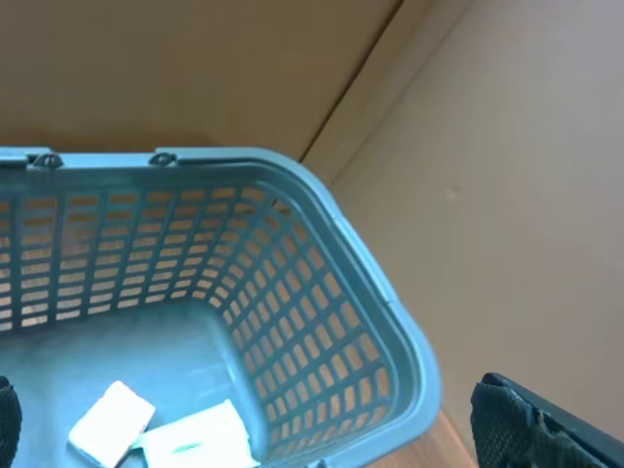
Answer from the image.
Query: How far should the end effector advance along its axis to be level with the grey basket located at (167,270)? Reply in plain English.
Result: 38.8 centimetres along the approach axis.
Query: Is the gripper more to the left than the grey basket located at (167,270) is? True or false?
Result: false
